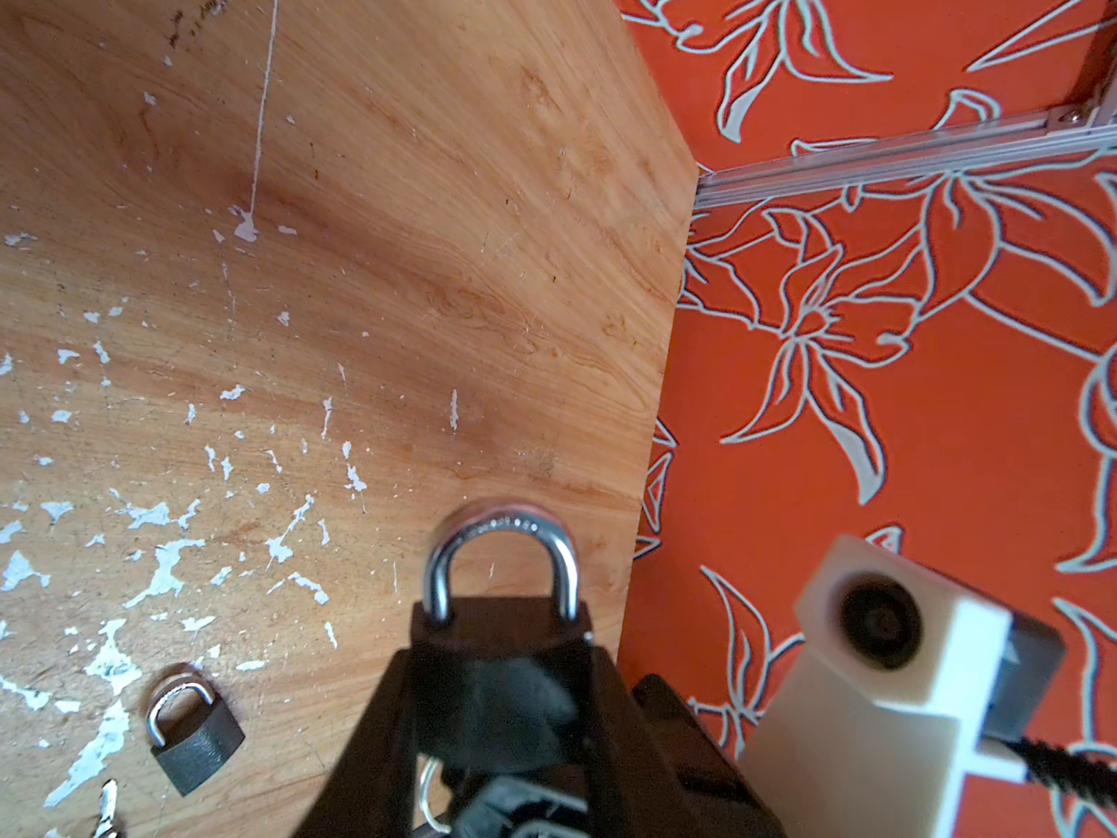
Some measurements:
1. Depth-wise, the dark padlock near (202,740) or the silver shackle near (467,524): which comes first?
It looks like the silver shackle is nearer.
